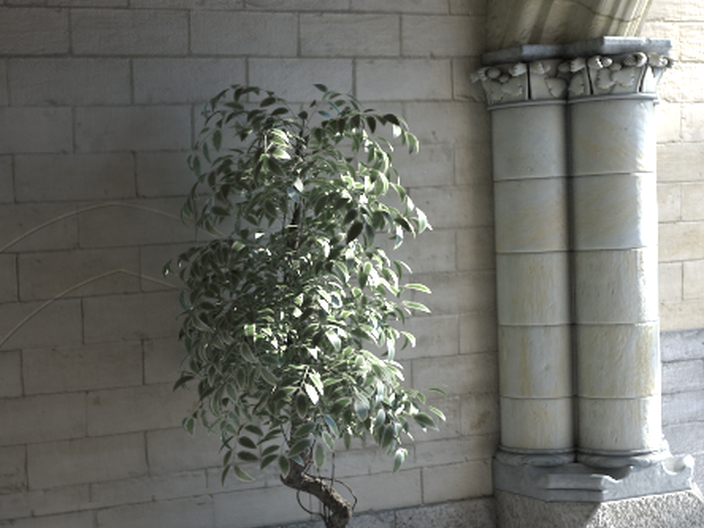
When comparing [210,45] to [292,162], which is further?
[210,45]

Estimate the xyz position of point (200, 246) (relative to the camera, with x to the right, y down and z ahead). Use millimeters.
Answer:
(-446, -52, 4132)

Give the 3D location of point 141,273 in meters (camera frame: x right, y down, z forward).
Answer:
(-0.61, 0.03, 4.04)

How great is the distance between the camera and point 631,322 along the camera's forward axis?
4438 mm

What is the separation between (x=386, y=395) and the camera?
372cm

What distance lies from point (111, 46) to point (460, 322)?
144cm

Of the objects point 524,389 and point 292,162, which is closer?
point 292,162

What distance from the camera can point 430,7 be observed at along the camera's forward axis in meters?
4.53

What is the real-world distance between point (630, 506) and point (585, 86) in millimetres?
1296

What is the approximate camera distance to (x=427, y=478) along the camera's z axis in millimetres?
4532

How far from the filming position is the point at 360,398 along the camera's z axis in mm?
3568

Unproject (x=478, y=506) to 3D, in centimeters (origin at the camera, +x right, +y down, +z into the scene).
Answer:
(41, 79, 461)

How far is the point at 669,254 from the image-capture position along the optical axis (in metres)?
5.02

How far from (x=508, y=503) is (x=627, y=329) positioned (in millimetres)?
679

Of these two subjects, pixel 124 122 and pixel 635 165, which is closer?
pixel 124 122

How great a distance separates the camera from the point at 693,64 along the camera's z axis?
507 cm

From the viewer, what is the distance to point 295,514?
429 cm

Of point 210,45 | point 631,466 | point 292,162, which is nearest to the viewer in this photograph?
point 292,162

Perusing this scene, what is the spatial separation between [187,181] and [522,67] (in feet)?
3.62

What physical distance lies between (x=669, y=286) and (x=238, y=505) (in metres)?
1.78

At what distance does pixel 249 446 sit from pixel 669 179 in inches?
84.0

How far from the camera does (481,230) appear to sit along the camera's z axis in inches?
182

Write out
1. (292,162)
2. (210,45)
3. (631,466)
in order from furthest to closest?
(631,466) > (210,45) > (292,162)
